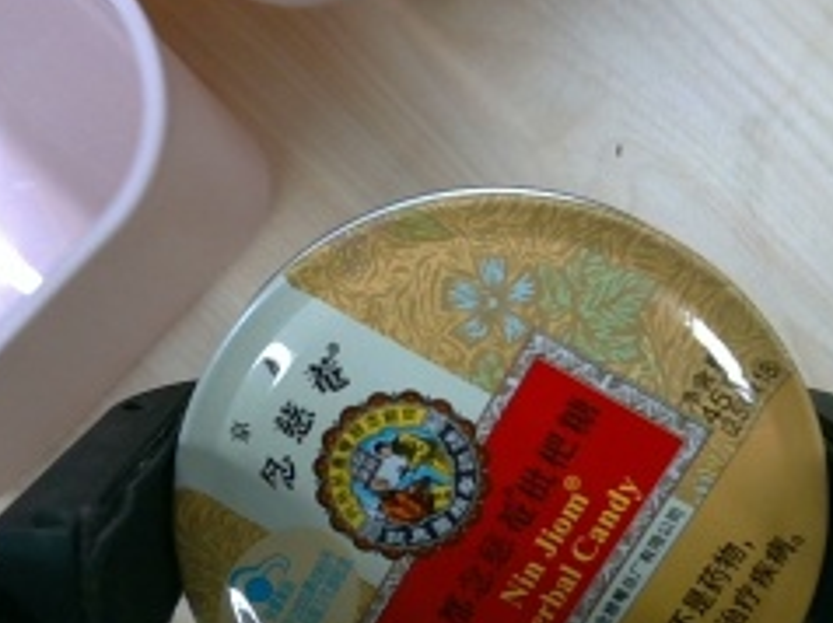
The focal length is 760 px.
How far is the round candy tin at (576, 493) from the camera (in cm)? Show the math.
Real size ≈ 6.0 cm
Endpoints: (180, 493), (824, 493)
Apparent size = 824 - 180 = 644 px
Depth = focal length × real size / apparent size = 760 × 6.0 / 644 = 7.1 cm
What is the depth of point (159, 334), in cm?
24.3
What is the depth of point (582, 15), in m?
0.230
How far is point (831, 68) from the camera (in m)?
0.232
